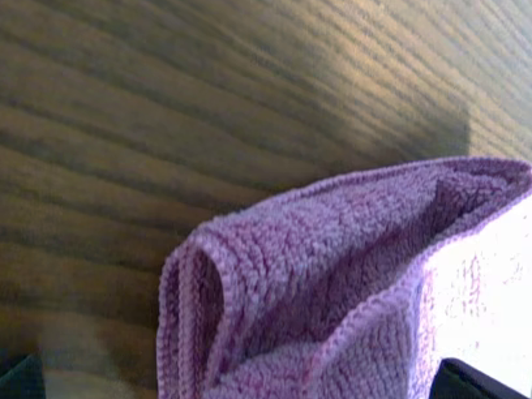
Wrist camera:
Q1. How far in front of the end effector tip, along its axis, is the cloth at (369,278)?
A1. 2.7 centimeters from the fingertips.

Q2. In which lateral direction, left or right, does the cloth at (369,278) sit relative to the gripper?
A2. Going by the photo, right.

